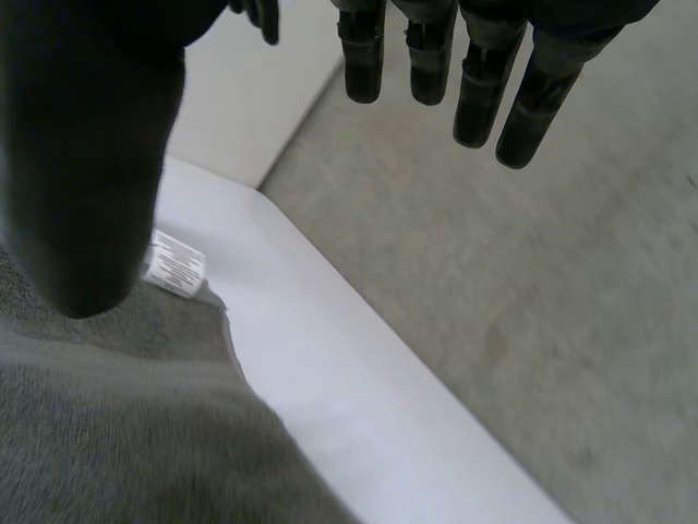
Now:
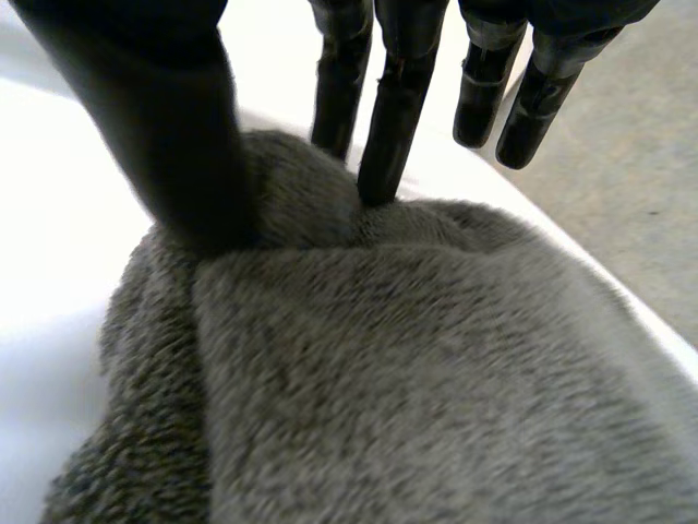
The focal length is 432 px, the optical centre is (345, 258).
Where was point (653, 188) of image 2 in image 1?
[389, 229]
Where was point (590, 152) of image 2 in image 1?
[348, 198]
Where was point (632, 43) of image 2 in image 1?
[373, 112]
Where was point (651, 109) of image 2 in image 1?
[386, 166]
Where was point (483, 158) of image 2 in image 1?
[269, 199]
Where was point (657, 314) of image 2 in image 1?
[393, 331]
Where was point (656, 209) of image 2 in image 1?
[390, 246]
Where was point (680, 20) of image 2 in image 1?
[400, 100]
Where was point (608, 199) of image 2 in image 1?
[360, 237]
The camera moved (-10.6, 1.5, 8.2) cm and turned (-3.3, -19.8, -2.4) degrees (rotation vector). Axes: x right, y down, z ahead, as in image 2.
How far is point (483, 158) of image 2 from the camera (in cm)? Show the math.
Match in image 1: (269, 199)
Lens distortion: small
Without the rotation = (269, 199) rotated by (3.3, 19.8, 2.4) degrees = (423, 173)
Shift in x = 423 - 483 = -60 px
Pixels from centre = 423 - 345 = 78 px
Depth = (focal length * move right - pixels from centre * move ahead) / shift = (432 * (-10.6) - 78 * 8.2) / (-60) = (-4579.2 - 639.6) / (-60) = -5218.8 / (-60) = 87.0 cm
